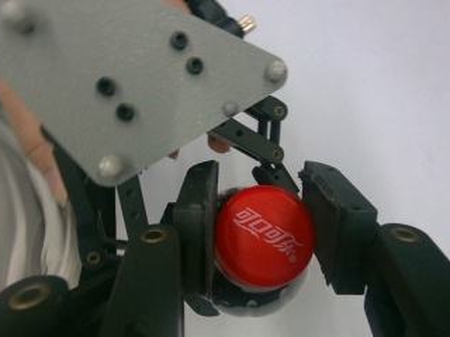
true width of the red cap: 35 mm
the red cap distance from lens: 104 mm
